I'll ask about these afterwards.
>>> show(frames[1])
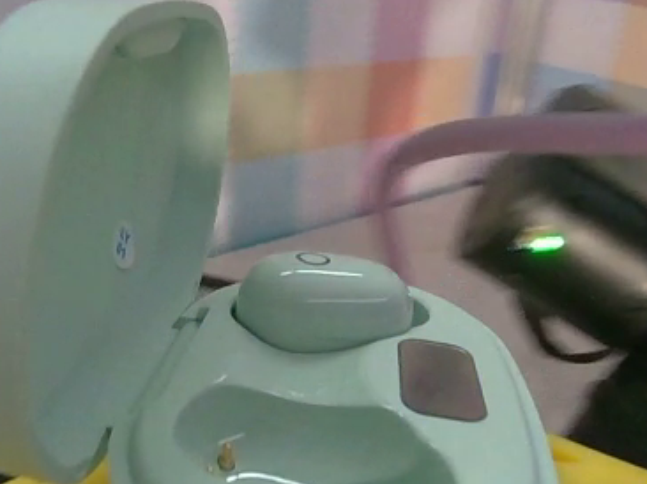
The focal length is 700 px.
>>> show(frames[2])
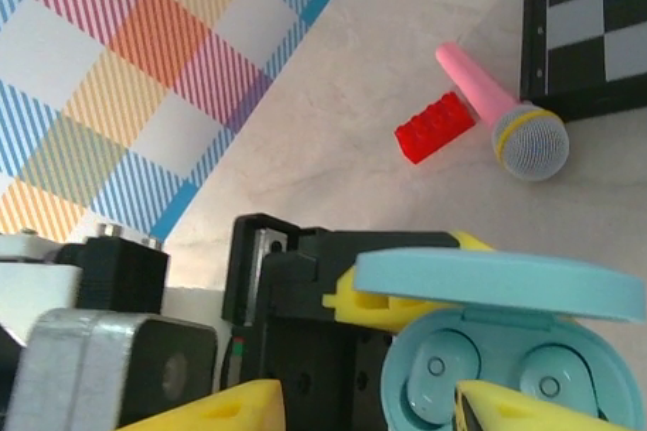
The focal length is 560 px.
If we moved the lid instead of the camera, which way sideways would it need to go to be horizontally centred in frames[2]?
Left
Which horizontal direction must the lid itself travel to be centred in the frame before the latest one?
Right
